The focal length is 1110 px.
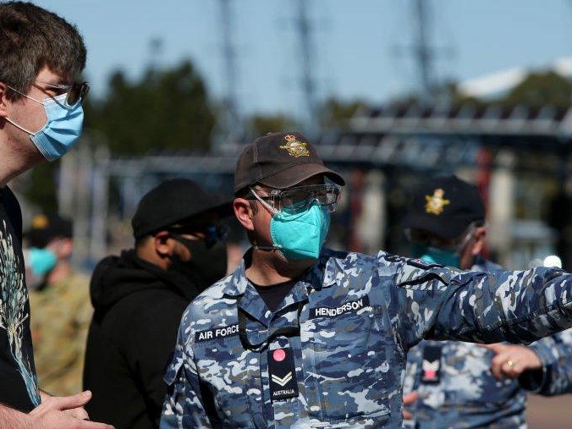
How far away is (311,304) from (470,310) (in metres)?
0.49

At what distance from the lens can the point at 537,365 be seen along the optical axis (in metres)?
4.72

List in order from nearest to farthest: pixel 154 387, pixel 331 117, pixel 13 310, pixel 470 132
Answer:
pixel 13 310 → pixel 154 387 → pixel 470 132 → pixel 331 117

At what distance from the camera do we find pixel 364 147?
3497 centimetres

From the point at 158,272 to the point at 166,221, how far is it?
0.24 meters

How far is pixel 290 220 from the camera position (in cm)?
344

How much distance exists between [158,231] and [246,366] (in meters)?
1.41

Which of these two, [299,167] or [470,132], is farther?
[470,132]

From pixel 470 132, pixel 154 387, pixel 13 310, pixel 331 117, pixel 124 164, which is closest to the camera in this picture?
pixel 13 310

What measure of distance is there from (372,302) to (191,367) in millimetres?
599

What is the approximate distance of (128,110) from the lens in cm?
7039

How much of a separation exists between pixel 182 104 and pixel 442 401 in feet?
225

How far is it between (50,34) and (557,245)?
2901 centimetres

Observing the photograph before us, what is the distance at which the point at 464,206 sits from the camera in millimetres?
5099

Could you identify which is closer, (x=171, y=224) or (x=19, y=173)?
(x=19, y=173)

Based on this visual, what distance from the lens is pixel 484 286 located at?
3.16 metres

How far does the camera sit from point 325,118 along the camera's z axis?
59.2m

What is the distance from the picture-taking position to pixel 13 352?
9.83 ft

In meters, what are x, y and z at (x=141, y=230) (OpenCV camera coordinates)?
(-0.60, 0.07, 4.62)

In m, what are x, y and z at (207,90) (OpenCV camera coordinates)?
(-5.43, -8.56, 76.83)

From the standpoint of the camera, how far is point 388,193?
3693 cm

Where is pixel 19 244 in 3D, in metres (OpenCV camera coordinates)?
(-0.75, 0.08, 3.12)

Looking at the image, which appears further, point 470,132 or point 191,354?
point 470,132
